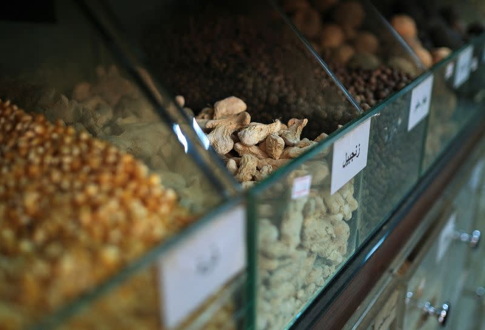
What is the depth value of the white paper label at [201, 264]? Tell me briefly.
42.9 cm from the camera.
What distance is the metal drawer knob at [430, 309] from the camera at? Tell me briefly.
Somewhere near 75.2 cm.
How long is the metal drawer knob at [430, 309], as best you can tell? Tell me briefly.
Roughly 4.6 cm at its longest.
